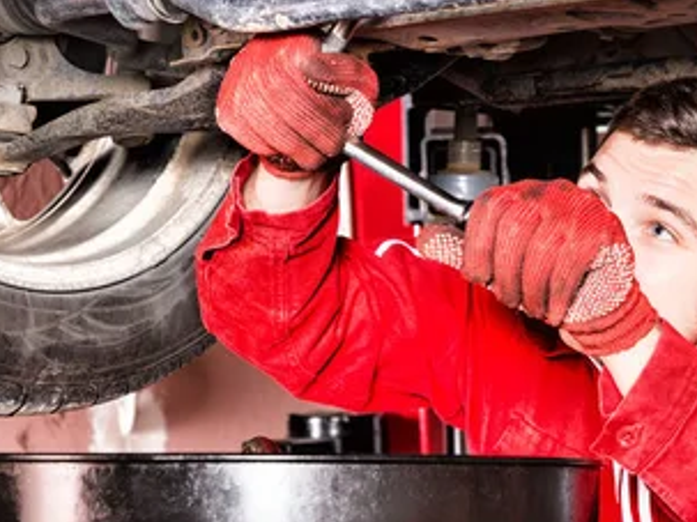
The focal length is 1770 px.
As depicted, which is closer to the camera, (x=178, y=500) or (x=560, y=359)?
(x=178, y=500)

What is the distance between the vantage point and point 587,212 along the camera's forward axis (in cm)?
129

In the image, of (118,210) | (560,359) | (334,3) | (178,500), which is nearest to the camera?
(178,500)

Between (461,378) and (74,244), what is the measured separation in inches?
19.3

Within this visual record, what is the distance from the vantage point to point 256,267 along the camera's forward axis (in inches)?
62.9

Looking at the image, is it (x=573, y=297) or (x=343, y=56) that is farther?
(x=343, y=56)

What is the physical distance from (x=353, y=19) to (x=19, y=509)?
49 cm

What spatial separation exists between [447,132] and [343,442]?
692 millimetres

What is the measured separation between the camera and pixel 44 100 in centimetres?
196

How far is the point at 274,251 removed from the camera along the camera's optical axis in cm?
158

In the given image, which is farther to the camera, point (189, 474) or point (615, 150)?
point (615, 150)

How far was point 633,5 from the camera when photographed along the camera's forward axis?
156 centimetres

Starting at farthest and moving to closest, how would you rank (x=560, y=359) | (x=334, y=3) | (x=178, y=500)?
1. (x=560, y=359)
2. (x=334, y=3)
3. (x=178, y=500)

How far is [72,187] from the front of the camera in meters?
2.12

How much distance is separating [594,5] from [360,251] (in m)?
0.33

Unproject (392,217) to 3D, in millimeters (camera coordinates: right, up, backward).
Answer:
(75, 75, -3036)

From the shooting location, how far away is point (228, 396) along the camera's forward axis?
3.23 meters

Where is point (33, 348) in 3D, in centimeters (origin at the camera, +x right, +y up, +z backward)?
(-32, -9, -183)

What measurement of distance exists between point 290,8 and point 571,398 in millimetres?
485

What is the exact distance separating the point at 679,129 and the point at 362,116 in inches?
11.6

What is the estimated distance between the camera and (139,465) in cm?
115

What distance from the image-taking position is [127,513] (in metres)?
1.15

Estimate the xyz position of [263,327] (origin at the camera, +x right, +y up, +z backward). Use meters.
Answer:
(-0.08, -0.06, -1.64)
